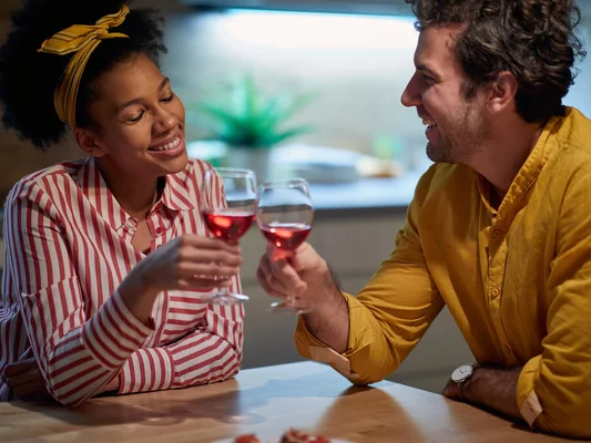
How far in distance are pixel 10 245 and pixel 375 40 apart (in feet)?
7.97

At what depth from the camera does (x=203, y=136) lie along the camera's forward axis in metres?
3.42

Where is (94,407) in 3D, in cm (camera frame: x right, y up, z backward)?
(-35, -32, -161)

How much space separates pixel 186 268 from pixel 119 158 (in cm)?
51

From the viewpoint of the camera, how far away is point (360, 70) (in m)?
3.91

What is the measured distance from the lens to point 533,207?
1.63 metres

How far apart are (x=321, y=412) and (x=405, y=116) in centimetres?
264

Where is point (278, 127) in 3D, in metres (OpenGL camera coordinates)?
(-0.06, 0.36, -3.56)

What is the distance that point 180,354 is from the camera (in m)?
1.80

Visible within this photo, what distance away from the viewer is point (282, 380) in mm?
1805

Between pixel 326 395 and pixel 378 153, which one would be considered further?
pixel 378 153

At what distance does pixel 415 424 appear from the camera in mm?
1490

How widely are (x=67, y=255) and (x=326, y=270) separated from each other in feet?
1.60

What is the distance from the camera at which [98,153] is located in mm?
1882

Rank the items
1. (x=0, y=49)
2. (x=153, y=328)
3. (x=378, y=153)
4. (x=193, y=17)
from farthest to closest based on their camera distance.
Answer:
(x=378, y=153) → (x=193, y=17) → (x=0, y=49) → (x=153, y=328)

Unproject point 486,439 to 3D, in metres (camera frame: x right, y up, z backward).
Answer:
(0.29, -0.33, -1.42)

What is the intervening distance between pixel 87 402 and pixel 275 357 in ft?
5.00

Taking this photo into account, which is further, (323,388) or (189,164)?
(189,164)

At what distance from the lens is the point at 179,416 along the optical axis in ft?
5.07

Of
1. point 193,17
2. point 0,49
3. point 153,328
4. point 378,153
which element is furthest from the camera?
point 378,153

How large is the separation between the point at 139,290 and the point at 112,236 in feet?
1.03

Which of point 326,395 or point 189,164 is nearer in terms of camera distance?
point 326,395

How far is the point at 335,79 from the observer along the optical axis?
12.6 ft
